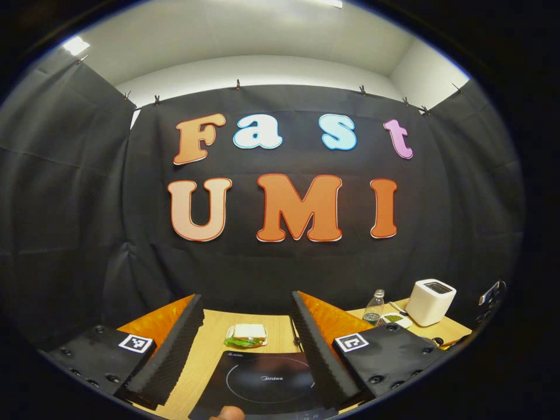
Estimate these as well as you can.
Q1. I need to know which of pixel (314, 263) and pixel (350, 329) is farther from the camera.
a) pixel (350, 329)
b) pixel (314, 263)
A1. b

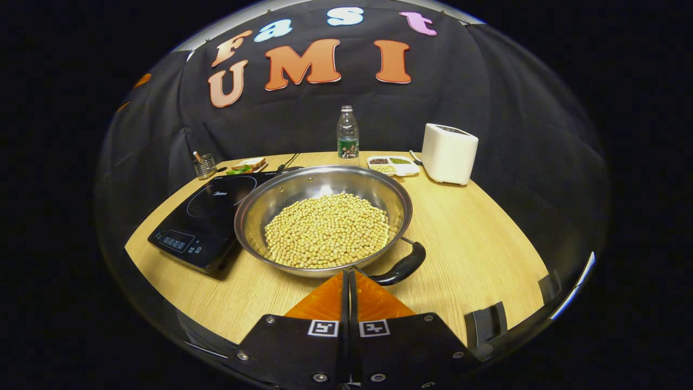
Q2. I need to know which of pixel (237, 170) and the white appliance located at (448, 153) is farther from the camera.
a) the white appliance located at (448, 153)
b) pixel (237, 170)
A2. b

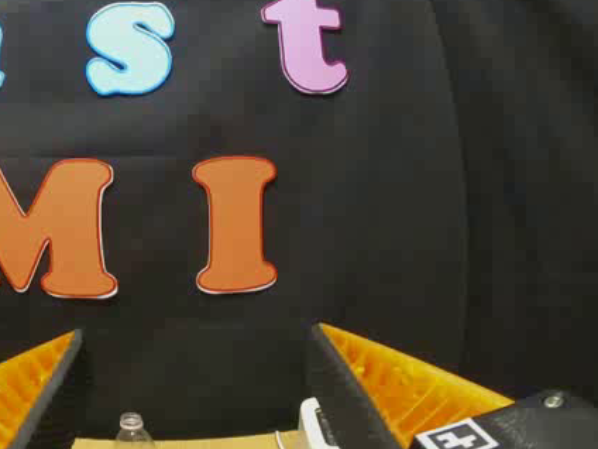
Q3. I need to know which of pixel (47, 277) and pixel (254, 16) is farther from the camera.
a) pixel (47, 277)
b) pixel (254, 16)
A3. b

